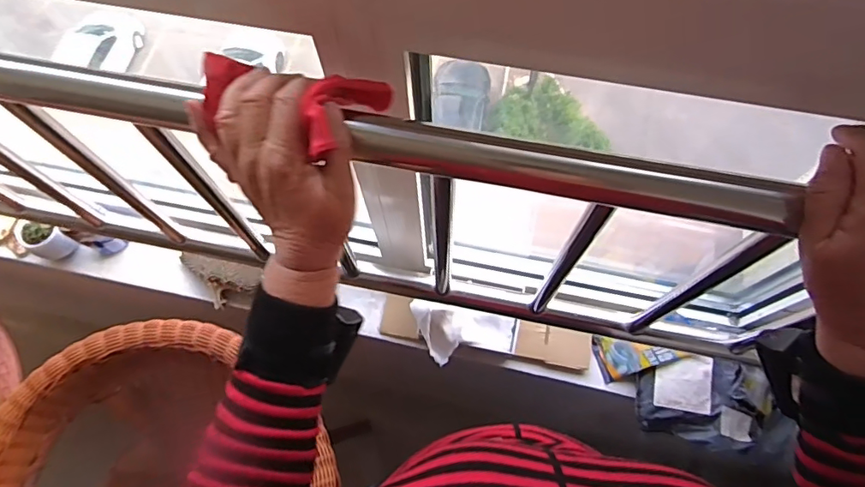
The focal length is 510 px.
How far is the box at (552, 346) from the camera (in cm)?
81.0
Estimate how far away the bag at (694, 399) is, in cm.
74.9
